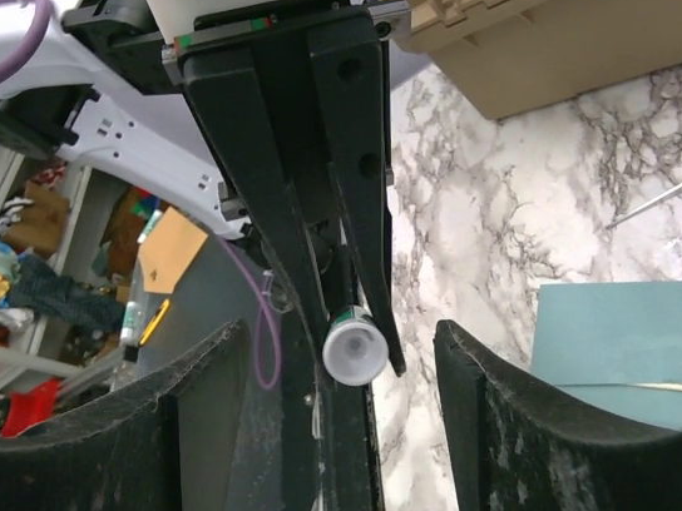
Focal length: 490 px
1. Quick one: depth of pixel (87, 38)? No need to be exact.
27 cm
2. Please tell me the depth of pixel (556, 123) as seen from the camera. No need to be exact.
52 cm
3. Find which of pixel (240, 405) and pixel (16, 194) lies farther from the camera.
Pixel (16, 194)
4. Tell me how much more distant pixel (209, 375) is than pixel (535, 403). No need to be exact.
3 cm
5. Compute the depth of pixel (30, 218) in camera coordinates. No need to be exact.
228 cm
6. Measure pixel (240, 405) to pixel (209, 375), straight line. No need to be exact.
3 cm
